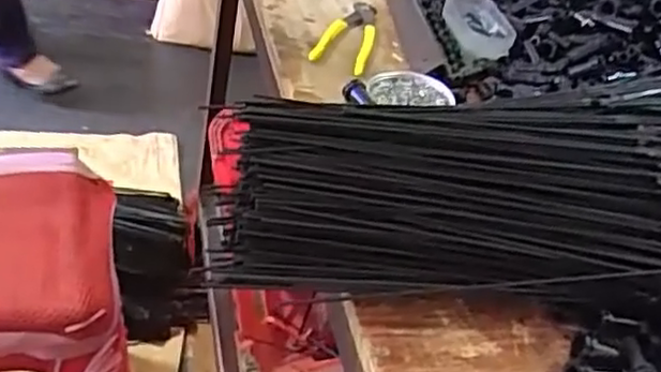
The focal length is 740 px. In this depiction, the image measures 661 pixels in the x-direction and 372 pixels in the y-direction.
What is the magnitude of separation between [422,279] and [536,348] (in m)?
0.096

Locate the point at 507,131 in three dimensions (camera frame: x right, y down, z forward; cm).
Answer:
(13.4, -4.2, 56.1)

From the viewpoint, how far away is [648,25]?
0.825m

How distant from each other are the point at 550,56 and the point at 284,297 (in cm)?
69.3

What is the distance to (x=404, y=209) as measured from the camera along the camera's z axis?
20.77 inches

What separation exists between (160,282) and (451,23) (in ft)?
2.452

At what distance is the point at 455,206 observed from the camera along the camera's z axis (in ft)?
1.762

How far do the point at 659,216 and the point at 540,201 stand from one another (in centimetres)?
8.8

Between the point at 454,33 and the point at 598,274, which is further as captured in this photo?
the point at 454,33

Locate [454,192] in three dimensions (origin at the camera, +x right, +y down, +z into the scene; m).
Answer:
(0.090, 0.004, 0.539)

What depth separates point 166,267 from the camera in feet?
4.497

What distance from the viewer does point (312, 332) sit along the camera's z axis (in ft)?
4.358

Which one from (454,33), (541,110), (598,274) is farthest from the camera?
(454,33)

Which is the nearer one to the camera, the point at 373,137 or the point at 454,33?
the point at 373,137

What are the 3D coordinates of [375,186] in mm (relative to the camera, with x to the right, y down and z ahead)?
(32, -1, 527)

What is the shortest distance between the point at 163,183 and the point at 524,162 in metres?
1.147

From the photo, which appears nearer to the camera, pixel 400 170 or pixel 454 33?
pixel 400 170

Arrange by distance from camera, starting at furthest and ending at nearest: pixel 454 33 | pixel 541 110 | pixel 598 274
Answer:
pixel 454 33 → pixel 541 110 → pixel 598 274

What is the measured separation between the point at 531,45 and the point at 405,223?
16.43 inches

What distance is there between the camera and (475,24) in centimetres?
89.3

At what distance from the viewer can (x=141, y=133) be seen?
1757 millimetres

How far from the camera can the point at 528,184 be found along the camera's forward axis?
0.548m

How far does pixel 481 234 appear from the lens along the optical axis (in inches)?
20.95
